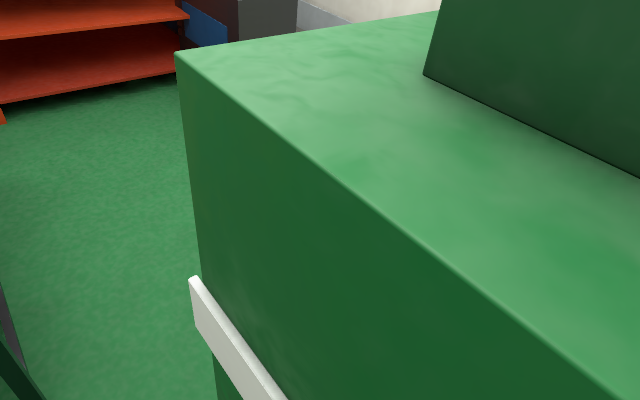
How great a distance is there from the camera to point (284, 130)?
0.629ft

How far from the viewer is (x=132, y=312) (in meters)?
2.573

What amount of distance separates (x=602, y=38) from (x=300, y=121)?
5.51 inches

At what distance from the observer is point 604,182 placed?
0.606ft

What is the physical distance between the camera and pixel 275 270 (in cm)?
24.7

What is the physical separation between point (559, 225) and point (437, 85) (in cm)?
12.5

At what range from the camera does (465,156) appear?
0.190 m

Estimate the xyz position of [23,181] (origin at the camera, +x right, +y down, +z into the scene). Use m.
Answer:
(-2.475, -0.154, 3.414)

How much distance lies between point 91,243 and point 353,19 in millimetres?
5078

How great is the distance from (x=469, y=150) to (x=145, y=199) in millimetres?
3542

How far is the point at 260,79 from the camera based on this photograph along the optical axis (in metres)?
0.233

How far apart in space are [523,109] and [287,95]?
4.98 inches

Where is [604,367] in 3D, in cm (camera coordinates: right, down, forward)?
(7.8, 4.6, 11.2)

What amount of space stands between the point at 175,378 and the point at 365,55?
243.1cm

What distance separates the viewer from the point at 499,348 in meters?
0.131

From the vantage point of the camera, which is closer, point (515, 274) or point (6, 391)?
point (515, 274)

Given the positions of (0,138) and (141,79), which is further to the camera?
(141,79)

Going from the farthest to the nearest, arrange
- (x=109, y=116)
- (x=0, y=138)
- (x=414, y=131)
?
(x=109, y=116), (x=0, y=138), (x=414, y=131)

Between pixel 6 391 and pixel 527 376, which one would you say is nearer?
pixel 527 376

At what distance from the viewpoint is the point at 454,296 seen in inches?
5.45

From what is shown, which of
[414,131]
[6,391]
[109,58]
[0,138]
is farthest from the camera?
[109,58]

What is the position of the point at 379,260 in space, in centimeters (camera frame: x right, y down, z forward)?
(2.4, 2.4, 16.4)

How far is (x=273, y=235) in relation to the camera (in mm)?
232
